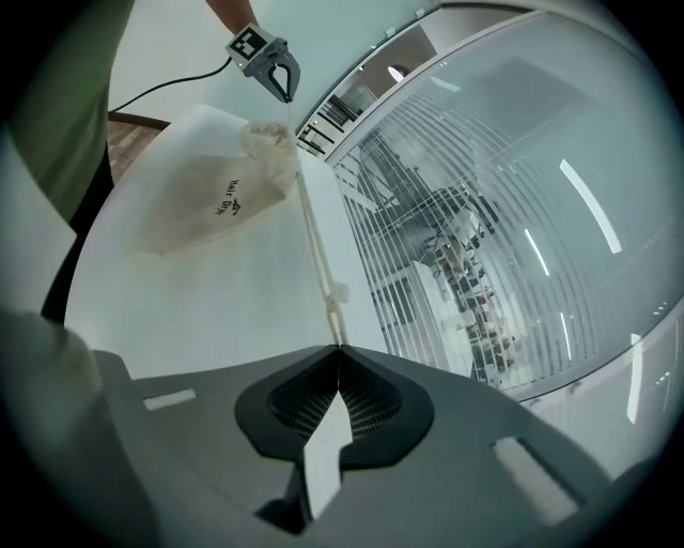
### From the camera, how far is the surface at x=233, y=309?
22.0 cm

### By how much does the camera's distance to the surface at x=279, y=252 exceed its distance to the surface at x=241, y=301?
8.9 cm

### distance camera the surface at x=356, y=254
52.2 cm

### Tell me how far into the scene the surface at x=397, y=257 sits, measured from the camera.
45.8 cm

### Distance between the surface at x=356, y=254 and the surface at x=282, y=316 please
32.2 cm

